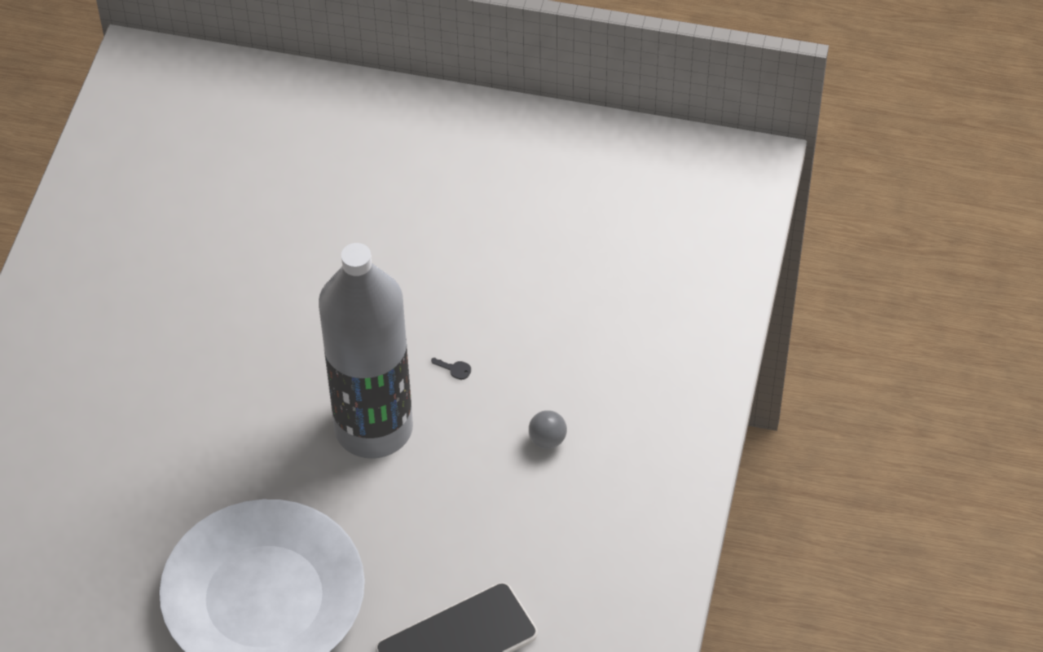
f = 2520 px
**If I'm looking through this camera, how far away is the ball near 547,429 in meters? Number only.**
2.75

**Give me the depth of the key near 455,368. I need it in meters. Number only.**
2.84

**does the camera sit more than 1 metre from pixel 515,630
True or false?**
True.

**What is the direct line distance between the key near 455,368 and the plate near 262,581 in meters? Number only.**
0.34

